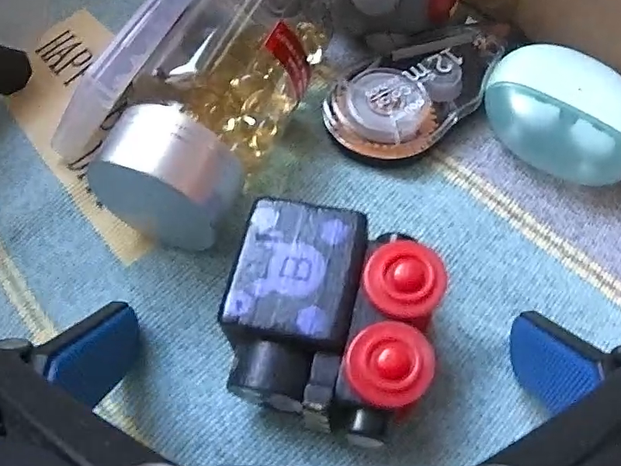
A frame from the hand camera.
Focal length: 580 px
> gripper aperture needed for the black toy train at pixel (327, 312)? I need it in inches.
1.9 in, roughly.
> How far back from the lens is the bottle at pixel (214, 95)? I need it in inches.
About 6.0 in.
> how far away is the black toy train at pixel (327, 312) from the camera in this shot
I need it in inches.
4.9 in or so.
